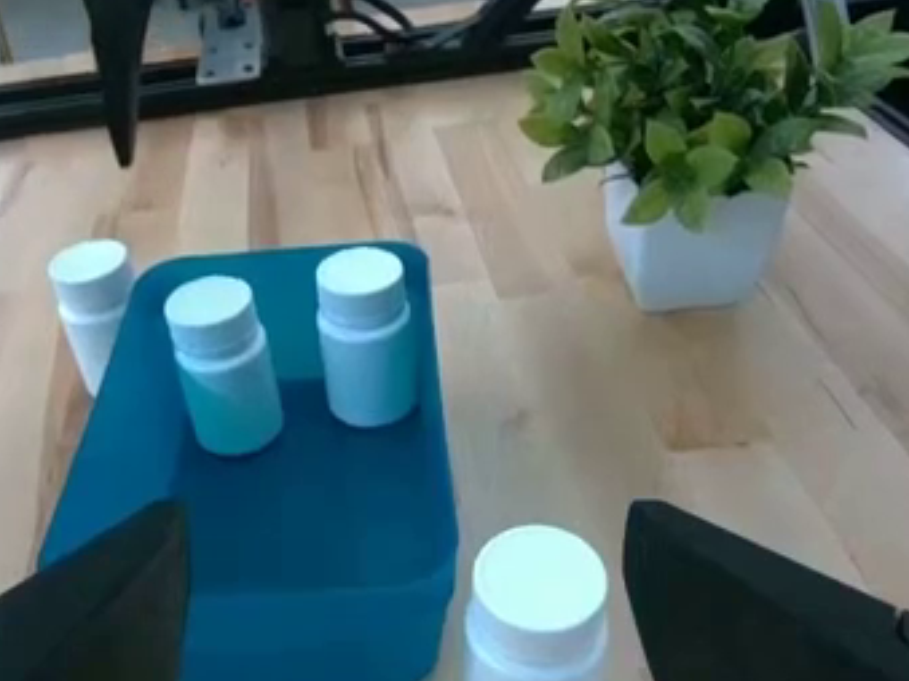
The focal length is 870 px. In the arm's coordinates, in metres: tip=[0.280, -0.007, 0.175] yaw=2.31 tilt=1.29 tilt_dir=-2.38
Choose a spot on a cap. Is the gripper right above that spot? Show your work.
Cap: at (363, 298)
Spot straight below the gripper: below the image
Error right in the image ~ -0.008 m
Error up in the image ~ 0.223 m
Image right, in the arm's axes = (cos(yaw), sin(yaw)) = (cos(2.31), sin(2.31)) = (-0.674, 0.739)
Image up, in the arm's axes = (-sin(yaw), cos(yaw)) = (-0.739, -0.674)
Move = error right * image right + error up * image up = -0.008 * (-0.674, 0.739) + 0.223 * (-0.739, -0.674) = (-0.159, -0.156) m
New position = tip + move = (0.280, -0.007) + (-0.159, -0.156) = (0.121, -0.163) m
Length of the move = sqrt((-0.159)**2 + (-0.156)**2) = 0.223 m
Lined up (within 0.02 m)? 0.223 >= 0.02, so no
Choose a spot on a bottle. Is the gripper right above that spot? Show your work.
Bottle: at (231, 395)
Spot straight below the gripper: below the image
Error right in the image ~ -0.066 m
Error up in the image ~ 0.213 m
Image right, in the arm's axes = (cos(yaw), sin(yaw)) = (cos(2.31), sin(2.31)) = (-0.674, 0.739)
Image up, in the arm's axes = (-sin(yaw), cos(yaw)) = (-0.739, -0.674)
Move = error right * image right + error up * image up = -0.066 * (-0.674, 0.739) + 0.213 * (-0.739, -0.674) = (-0.113, -0.192) m
New position = tip + move = (0.280, -0.007) + (-0.113, -0.192) = (0.167, -0.199) m
Length of the move = sqrt((-0.113)**2 + (-0.192)**2) = 0.223 m
Lined up (within 0.02 m)? 0.223 >= 0.02, so no
